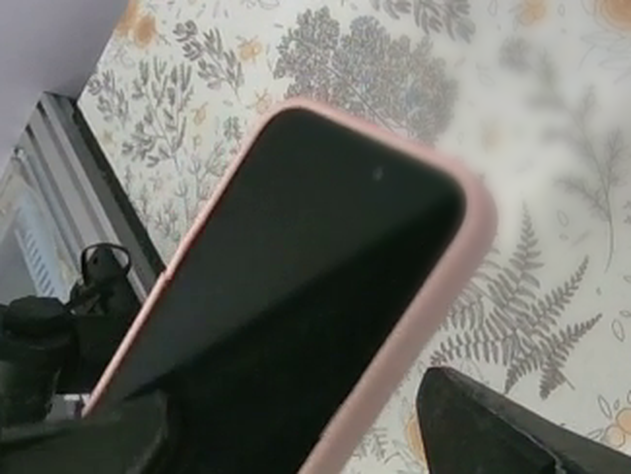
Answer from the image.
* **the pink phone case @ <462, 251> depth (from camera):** 0.164 meters
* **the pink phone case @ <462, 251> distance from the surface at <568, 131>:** 0.252 meters
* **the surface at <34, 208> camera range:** 0.742 meters
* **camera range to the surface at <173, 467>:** 0.185 meters
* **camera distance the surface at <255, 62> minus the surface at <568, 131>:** 0.157 meters
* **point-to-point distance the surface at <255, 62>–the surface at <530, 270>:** 0.257 meters
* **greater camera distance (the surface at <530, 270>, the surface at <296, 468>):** The surface at <530, 270>
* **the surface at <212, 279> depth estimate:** 0.199 meters
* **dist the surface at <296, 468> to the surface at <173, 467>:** 0.037 meters
